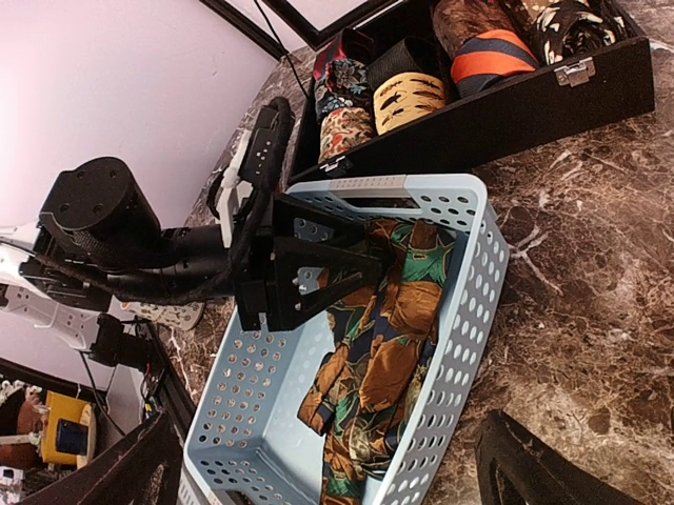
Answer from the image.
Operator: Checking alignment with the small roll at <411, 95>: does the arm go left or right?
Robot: Confirmed: right.
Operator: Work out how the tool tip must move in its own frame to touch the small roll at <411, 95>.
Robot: You'd move 7.2 cm right, 8.7 cm up and 26.1 cm forward.
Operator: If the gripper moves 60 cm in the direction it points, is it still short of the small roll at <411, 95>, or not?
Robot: No.
